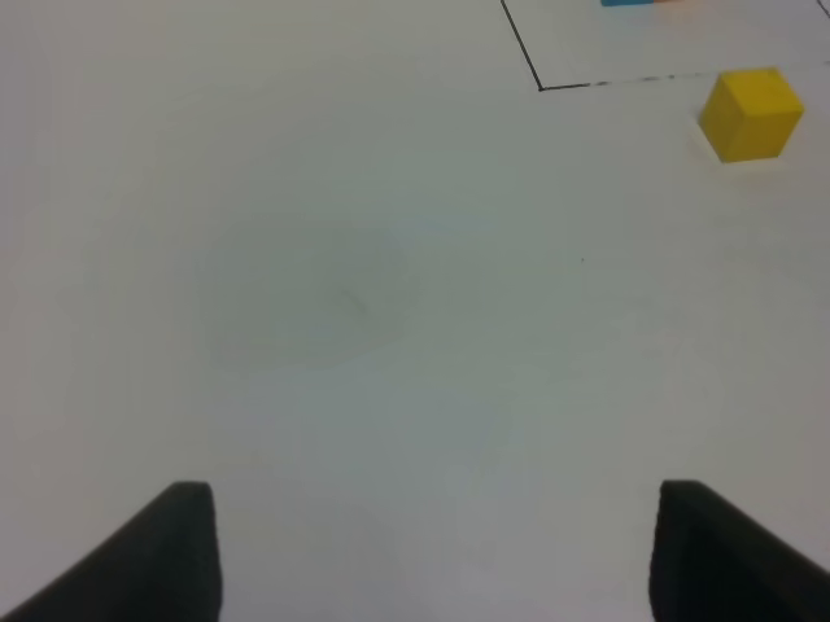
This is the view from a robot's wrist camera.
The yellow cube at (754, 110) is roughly six centimetres across.
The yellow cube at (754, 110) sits forty-five centimetres from the camera.
